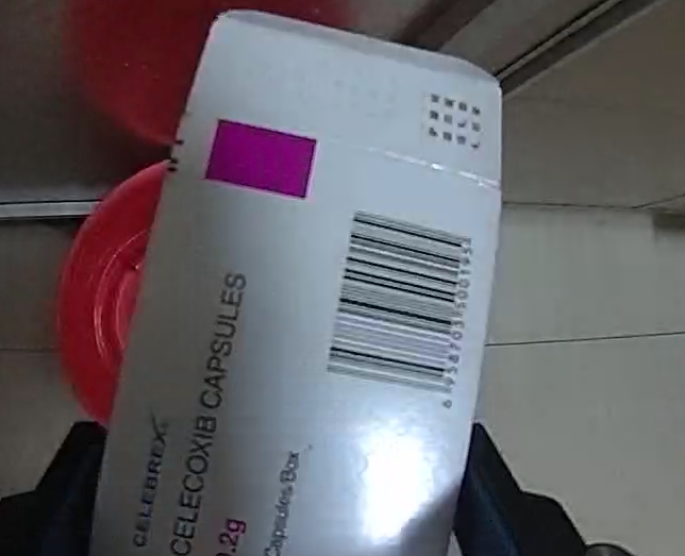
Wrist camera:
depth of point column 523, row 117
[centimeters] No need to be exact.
Approx. 39 centimeters.
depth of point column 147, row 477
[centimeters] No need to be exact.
Approx. 9 centimeters.
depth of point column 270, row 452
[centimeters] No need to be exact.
Approx. 9 centimeters.
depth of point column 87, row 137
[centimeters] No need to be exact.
Approx. 37 centimeters.
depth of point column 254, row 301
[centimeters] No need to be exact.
Approx. 9 centimeters.
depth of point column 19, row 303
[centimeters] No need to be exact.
Approx. 56 centimeters.
